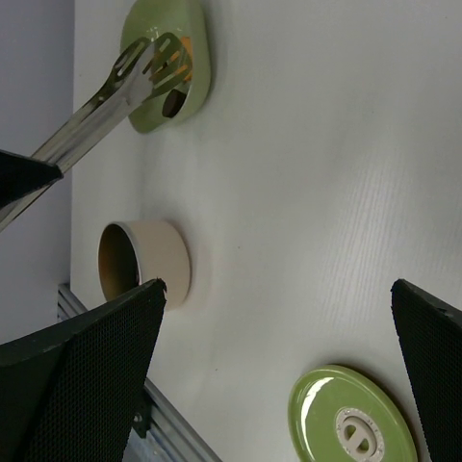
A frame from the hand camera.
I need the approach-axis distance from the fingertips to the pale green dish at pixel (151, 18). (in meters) 0.377 meters
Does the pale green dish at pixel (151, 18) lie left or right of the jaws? left
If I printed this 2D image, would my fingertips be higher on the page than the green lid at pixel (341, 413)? yes
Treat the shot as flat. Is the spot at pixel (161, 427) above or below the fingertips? below
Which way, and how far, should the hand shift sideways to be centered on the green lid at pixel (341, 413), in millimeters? right 48 millimeters
